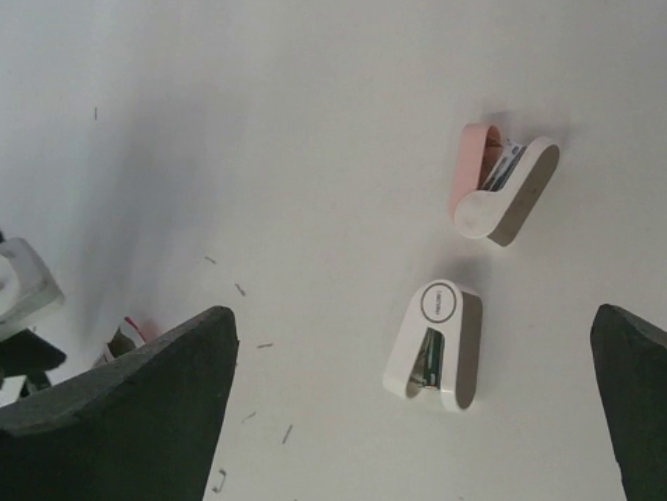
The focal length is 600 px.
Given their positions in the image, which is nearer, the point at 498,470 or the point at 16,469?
the point at 16,469

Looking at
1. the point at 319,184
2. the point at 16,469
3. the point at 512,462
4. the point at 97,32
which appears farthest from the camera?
the point at 97,32

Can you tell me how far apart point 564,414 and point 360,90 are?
239 millimetres

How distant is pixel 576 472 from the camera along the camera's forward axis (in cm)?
27.1

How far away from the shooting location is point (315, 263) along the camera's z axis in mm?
388

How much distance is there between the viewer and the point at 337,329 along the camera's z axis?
0.368 metres

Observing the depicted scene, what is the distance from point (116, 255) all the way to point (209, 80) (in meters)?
0.158

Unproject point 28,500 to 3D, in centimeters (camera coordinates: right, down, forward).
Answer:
(-3.5, 2.9, 7.5)

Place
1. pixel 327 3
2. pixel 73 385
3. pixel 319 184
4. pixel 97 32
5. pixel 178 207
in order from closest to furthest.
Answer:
pixel 73 385 → pixel 319 184 → pixel 327 3 → pixel 178 207 → pixel 97 32

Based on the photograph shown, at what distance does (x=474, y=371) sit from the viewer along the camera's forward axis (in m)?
0.307

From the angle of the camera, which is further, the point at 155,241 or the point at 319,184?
the point at 155,241

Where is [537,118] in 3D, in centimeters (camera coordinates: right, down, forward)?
(11.2, -7.3, 31.8)

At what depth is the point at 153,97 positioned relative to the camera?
528 millimetres

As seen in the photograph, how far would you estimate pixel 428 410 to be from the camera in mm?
322

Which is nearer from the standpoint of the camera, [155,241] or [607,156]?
[607,156]

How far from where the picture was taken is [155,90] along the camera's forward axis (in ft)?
1.731

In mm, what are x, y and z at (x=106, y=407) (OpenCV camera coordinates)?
(-32, 23, 93)

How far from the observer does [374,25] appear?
40.2cm

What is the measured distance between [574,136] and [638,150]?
0.035 metres

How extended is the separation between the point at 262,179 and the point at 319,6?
0.132 meters

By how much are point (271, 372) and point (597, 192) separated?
22.7 cm

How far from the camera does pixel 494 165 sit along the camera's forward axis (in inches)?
12.05

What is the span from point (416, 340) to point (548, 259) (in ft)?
0.264
